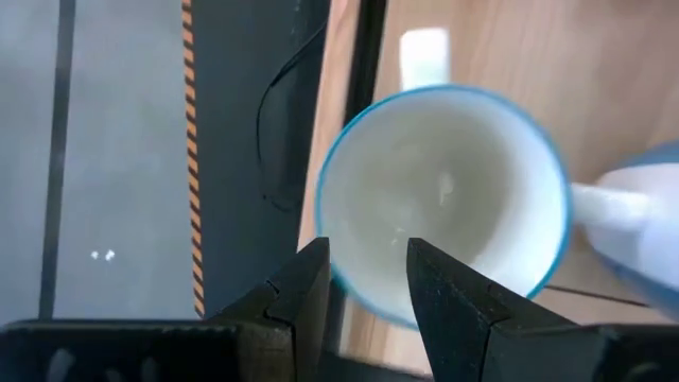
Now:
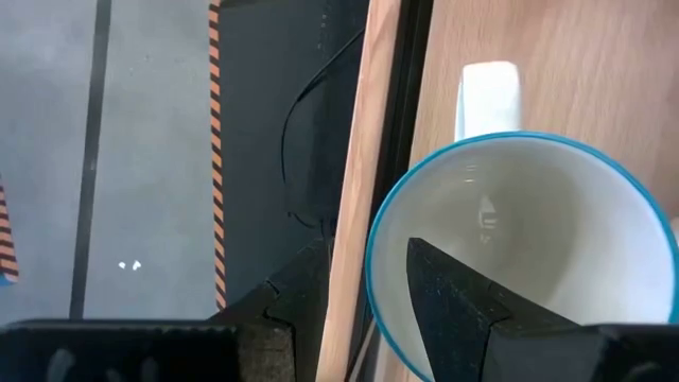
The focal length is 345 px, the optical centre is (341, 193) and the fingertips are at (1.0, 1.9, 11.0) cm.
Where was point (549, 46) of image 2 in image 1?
[494, 23]
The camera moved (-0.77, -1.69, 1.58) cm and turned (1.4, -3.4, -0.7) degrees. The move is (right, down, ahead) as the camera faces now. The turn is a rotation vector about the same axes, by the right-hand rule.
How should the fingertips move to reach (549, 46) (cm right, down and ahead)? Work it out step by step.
In image 1: (494, 23)
Lens distortion: small
Corrected for the turn = (494, 23) rotated by (-1.4, 3.4, 0.7) degrees = (519, 31)
Shift in x = 519 - 549 = -30 px
Pixels from centre = 519 - 341 = 178 px
Depth = (focal length * move right - pixels from centre * move ahead) / shift = (345 * (-0.77) - 178 * 1.58) / (-30) = (-265.65 - 281.24) / (-30) = -546.89 / (-30) = 18.2 cm
Right of the camera ~ 11.1 cm
Down from the camera ~ -7.9 cm
From the fingertips = (right, down, depth) - fingertips = (11.1, -7.9, 18.2) - (1.0, 1.9, 11.0) = (10.1, -9.8, 7.2) cm
Would closing now pinch that exact spot? no
